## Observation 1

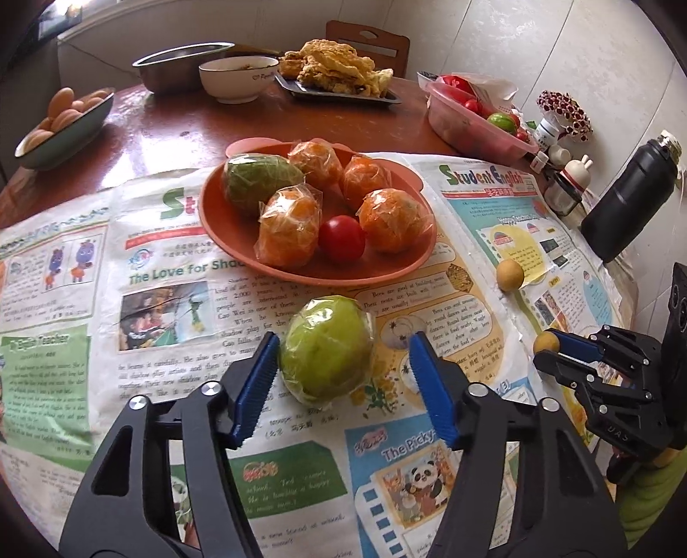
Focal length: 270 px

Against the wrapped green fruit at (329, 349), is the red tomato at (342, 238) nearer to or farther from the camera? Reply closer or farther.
Farther

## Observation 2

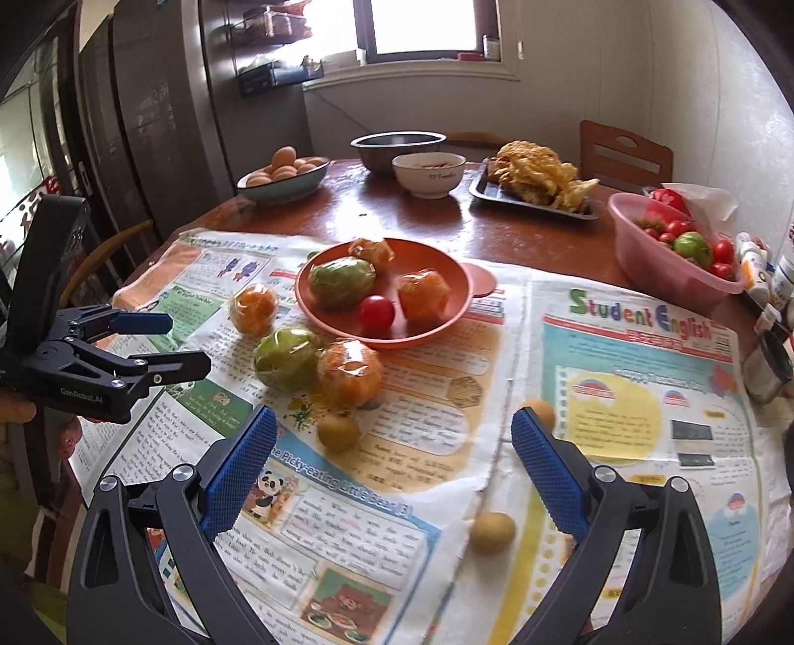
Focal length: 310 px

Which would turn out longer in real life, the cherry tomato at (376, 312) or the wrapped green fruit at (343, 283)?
The wrapped green fruit

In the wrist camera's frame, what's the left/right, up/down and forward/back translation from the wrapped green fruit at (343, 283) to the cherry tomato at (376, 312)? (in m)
0.028 m right, 0.024 m down, 0.013 m back

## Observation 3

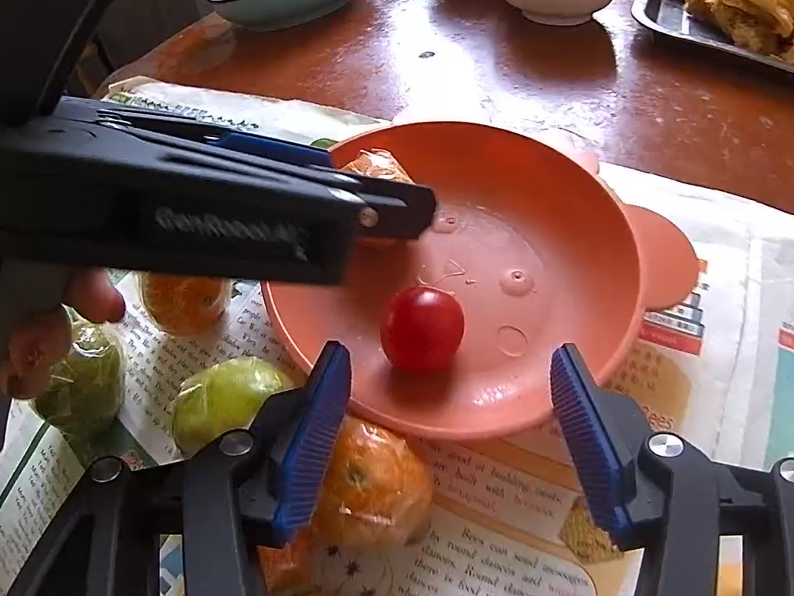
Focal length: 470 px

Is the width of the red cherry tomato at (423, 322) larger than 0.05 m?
Nope

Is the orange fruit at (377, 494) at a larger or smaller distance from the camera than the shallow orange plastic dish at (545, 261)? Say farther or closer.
Closer

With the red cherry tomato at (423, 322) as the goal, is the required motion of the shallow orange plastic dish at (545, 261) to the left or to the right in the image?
Left

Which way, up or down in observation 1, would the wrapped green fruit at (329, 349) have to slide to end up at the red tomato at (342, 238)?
Up

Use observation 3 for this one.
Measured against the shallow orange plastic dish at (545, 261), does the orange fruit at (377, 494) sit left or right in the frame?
Left

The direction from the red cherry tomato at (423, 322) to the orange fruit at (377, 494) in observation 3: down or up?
Down

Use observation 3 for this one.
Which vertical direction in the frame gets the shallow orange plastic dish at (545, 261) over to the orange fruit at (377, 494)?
Down

